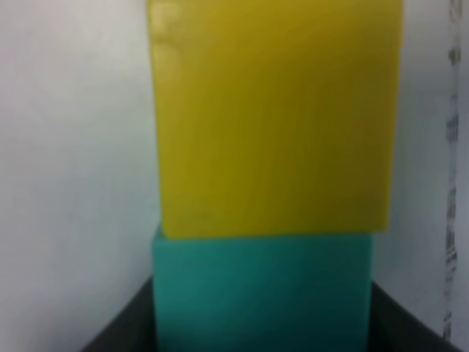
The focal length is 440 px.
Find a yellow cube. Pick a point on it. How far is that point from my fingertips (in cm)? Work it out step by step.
Where the fingertips would meet: at (250, 292), depth ≈ 12.0 cm
Yellow cube: at (275, 118), depth ≈ 7.8 cm
Forward = object depth - fingertip depth = 7.8 - 12.0 = -4.2 cm
Right of the fingertips ≈ 0.3 cm
Down from the fingertips ≈ -4.1 cm
Straight-line distance = sqrt(forward^2 + right^2 + down^2) = sqrt((-4.2)^2 + 0.3^2 + (-4.1)^2) = 5.9 cm
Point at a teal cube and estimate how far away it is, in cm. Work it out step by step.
Position in the image: (260, 290)
Edges: (153, 291), (369, 294)
Size in the image = sqrt((369 - 153)^2 + (294 - 291)^2) = 216 px
Real size ≈ 4.3 cm
Depth = focal length * real size / size in the image = 440 * 4.3 / 216 = 8.8 cm
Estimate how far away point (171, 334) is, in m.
0.09
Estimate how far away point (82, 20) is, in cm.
10.5
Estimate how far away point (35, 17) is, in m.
0.10
